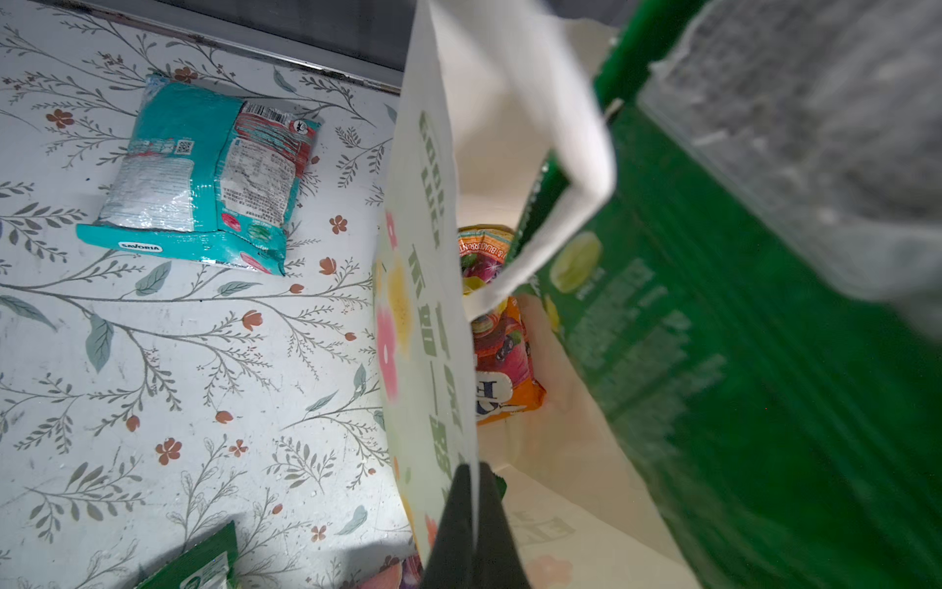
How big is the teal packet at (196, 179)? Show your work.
True size ≈ 13.1 cm
Edge pixels: (178, 258), (217, 93)
Apparent size = √((217 − 178)² + (258 − 93)²) = 170 px
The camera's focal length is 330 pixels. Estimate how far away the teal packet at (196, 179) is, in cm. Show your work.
Depth = focal length × true size ÷ apparent size = 330 × 13.1 ÷ 170 = 25.4 cm
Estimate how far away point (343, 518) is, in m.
0.28
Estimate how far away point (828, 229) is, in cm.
5.1
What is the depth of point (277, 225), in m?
0.27
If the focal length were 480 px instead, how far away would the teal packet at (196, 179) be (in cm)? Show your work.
Depth = focal length × true size ÷ apparent size = 480 × 13.1 ÷ 170 = 37.0 cm
